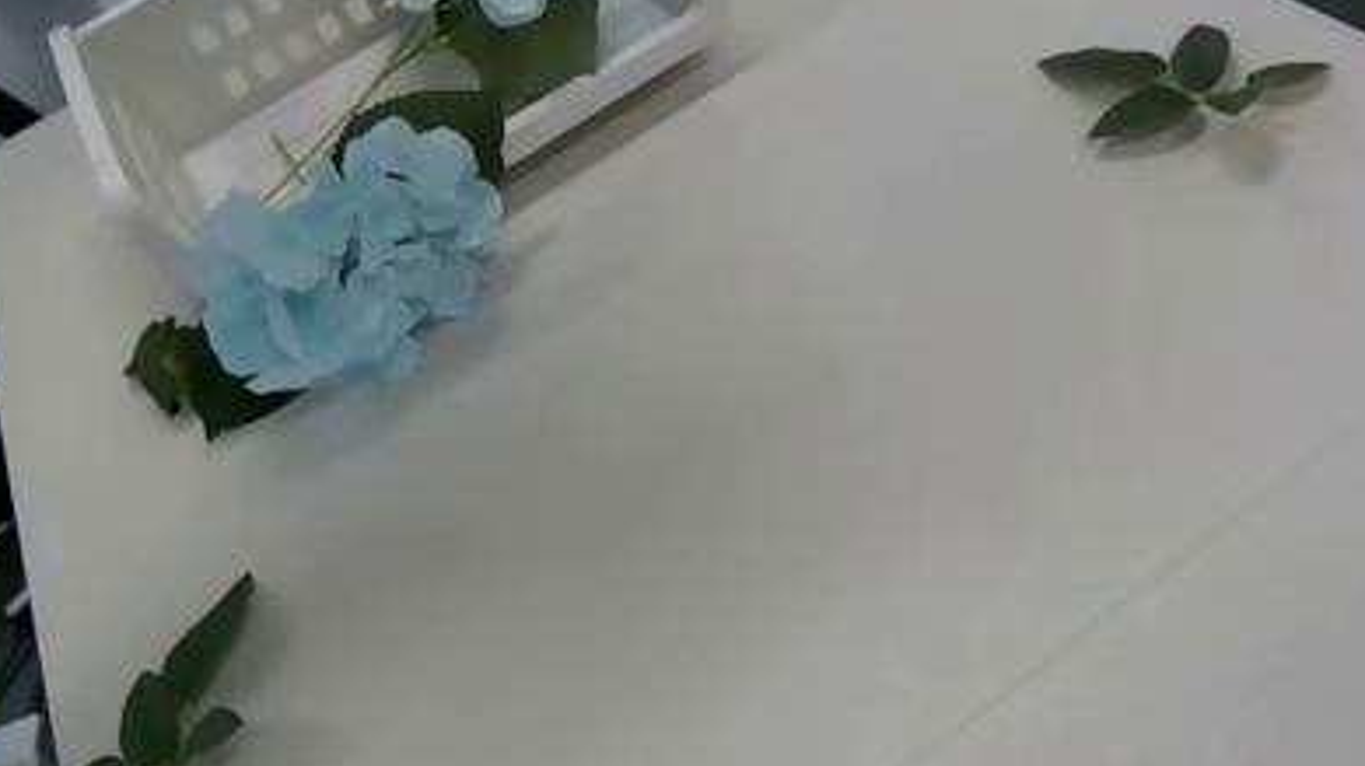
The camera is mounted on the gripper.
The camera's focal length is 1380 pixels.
Would the green leaf at pixel 204,652 be cut away before the middle if you cropped the photo bit by bit from its left side?
Yes
If a spotlight crossed the photo starting at the right edge, would it light the hydrangea at pixel 351,278 before or after lighting the centre?
After
